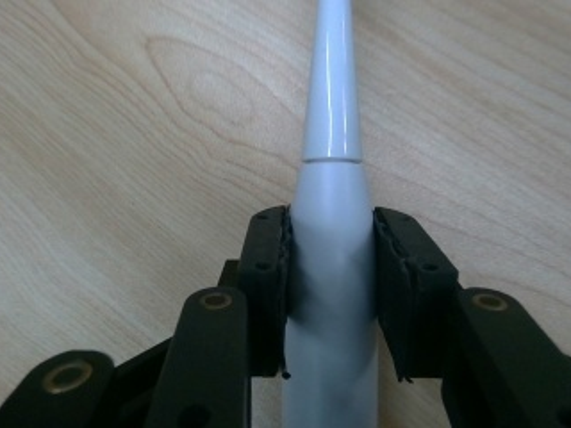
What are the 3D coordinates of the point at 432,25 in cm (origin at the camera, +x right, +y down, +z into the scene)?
(4.4, -5.6, 11.4)

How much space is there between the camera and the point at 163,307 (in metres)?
0.13

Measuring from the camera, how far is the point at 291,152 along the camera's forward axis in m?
0.12

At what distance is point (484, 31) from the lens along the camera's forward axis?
0.11 meters

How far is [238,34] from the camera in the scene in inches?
4.87

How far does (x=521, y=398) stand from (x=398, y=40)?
10.2 cm

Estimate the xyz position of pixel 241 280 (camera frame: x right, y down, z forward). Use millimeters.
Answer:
(-8, 12, 72)

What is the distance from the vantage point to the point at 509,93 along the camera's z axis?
11.0 cm

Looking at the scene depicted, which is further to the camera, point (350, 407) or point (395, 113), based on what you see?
point (395, 113)

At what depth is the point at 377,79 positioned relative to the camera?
0.381 feet

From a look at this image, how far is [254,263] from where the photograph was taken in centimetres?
7.4

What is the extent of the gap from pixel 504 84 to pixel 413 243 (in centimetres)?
6.5

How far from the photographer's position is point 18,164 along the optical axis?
136 mm

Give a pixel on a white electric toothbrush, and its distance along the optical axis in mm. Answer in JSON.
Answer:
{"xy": [331, 268], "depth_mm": 86}

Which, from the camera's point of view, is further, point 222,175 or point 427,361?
point 222,175

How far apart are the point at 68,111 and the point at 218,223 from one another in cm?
6.5

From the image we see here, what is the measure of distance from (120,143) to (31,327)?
0.228ft
